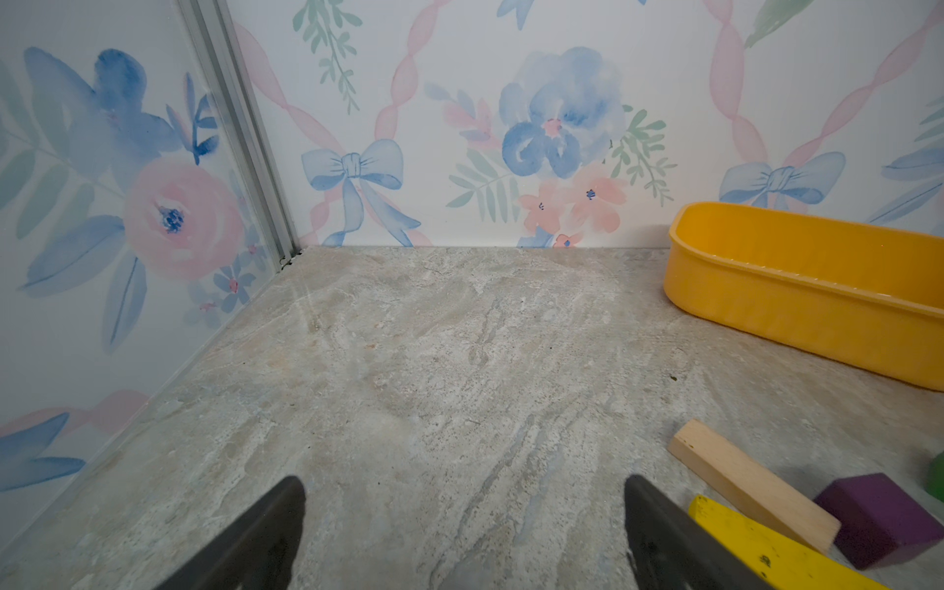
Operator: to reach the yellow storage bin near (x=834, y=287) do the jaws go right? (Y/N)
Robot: Y
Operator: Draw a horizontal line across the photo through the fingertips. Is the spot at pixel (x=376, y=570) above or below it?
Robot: below
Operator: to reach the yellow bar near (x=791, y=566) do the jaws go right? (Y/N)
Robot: Y
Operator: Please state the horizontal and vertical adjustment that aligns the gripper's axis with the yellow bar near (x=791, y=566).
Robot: 15.4cm to the right, 8.7cm down
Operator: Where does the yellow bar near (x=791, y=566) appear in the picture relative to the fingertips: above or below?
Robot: below
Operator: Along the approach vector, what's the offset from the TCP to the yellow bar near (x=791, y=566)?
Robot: 2.3cm
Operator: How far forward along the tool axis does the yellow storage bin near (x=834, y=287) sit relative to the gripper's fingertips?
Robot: 15.9cm
